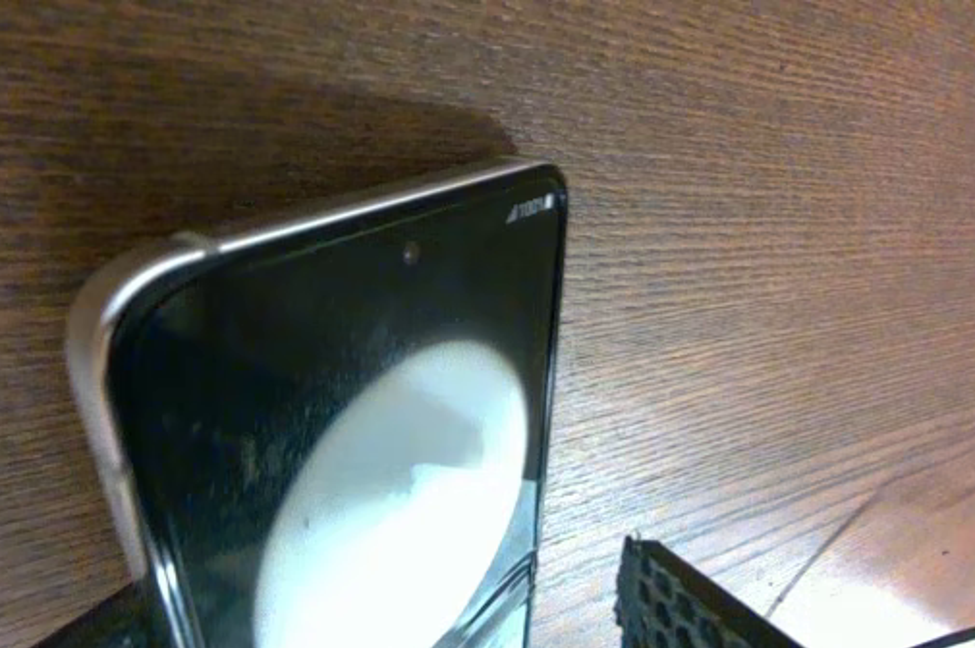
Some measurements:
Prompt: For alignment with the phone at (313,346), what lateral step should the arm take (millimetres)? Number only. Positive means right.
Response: -14

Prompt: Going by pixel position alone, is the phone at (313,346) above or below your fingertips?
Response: above

